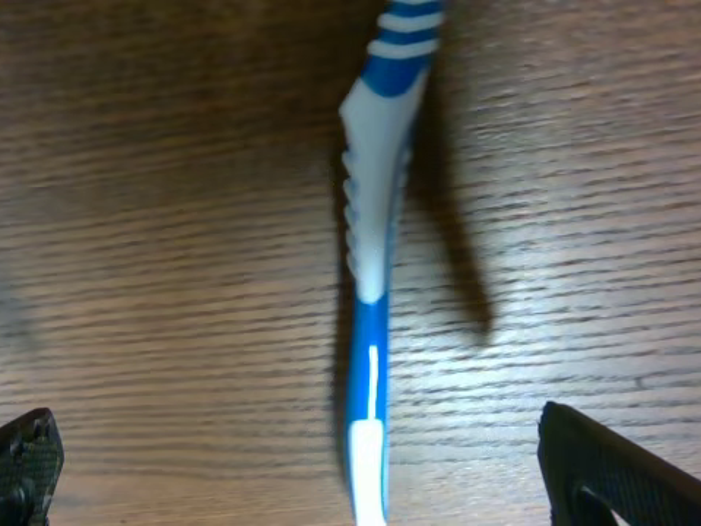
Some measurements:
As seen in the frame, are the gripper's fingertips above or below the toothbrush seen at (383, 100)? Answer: below
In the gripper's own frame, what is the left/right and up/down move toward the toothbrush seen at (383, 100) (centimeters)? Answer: 1.6 right, 6.3 up
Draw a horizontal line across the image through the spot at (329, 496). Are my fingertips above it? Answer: yes
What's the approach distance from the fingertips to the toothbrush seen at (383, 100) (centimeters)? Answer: 0.7
